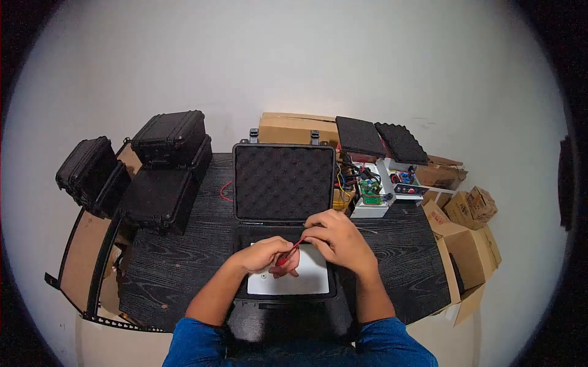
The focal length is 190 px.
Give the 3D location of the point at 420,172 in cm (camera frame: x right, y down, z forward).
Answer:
(112.3, -8.7, 128.4)

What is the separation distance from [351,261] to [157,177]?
0.673m

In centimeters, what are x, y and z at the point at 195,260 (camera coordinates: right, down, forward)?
(-28.4, 24.2, 50.5)

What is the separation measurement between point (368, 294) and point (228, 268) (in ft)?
0.964

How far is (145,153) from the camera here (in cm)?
54.5

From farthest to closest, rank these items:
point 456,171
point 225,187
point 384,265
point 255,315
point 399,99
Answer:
point 399,99
point 456,171
point 225,187
point 384,265
point 255,315

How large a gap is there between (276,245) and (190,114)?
0.605 m

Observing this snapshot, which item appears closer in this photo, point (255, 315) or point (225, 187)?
point (255, 315)

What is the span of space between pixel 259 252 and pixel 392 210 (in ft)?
2.009

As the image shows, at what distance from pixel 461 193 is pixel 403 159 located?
1520 millimetres

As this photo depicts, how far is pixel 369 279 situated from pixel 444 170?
166.5cm

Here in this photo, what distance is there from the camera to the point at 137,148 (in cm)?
52.6

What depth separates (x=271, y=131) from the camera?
1033 mm

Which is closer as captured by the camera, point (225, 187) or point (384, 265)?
point (384, 265)

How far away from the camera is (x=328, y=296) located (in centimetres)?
41.2

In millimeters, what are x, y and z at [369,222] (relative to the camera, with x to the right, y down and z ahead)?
(310, 148, 641)

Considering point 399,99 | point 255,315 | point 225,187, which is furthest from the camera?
point 399,99

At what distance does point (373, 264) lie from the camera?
0.320 meters

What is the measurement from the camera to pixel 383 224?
632mm

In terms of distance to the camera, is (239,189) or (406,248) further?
(406,248)

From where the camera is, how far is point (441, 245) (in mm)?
567

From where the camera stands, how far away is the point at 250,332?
393mm

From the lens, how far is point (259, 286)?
41.6 cm
